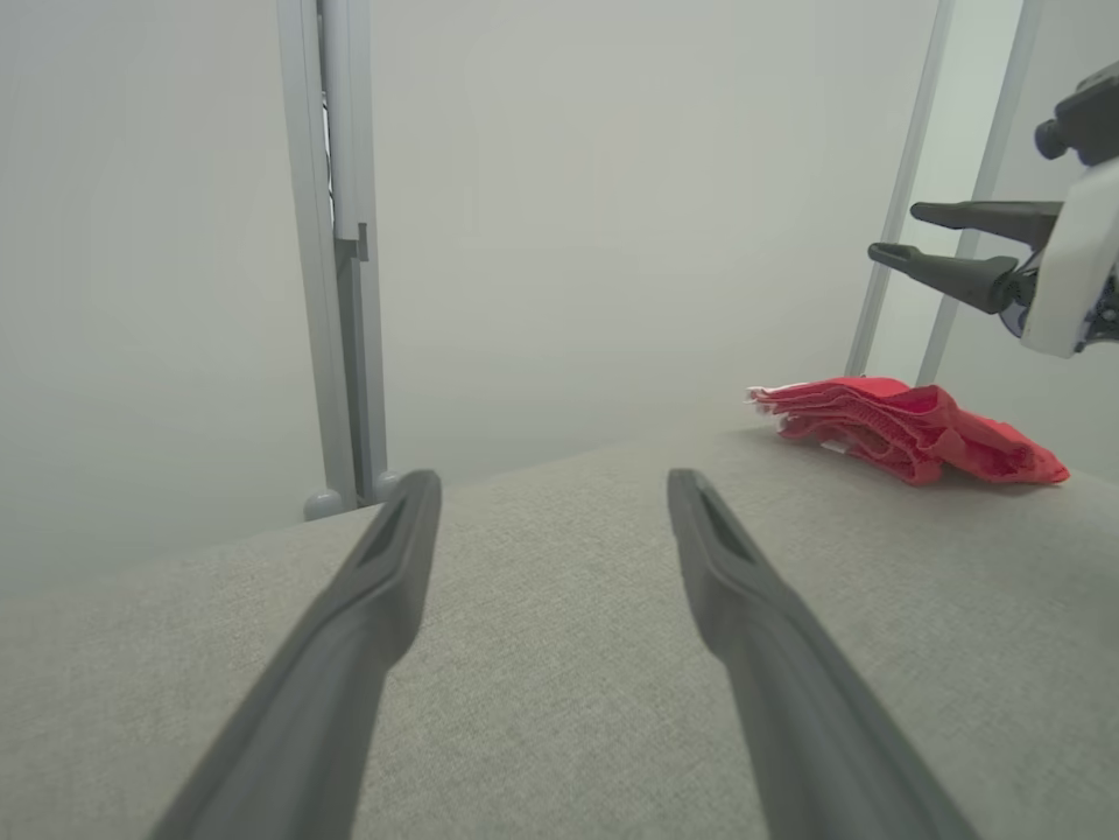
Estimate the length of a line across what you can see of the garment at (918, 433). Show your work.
Physical size ≈ 19.1 cm
Edge pixels: (788, 385), (1055, 483)
Size in the image = √((1055 − 788)² + (483 − 385)²) = 284 px
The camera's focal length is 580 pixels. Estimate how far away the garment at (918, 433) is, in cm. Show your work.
Distance = focal length × physical size ÷ size in the image = 580 × 19.1 ÷ 284 = 39.0 cm
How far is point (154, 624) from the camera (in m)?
0.226
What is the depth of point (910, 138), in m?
1.019
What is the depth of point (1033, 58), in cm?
89.5
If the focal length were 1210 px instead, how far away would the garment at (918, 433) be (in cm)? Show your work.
Distance = focal length × physical size ÷ size in the image = 1210 × 19.1 ÷ 284 = 81.4 cm
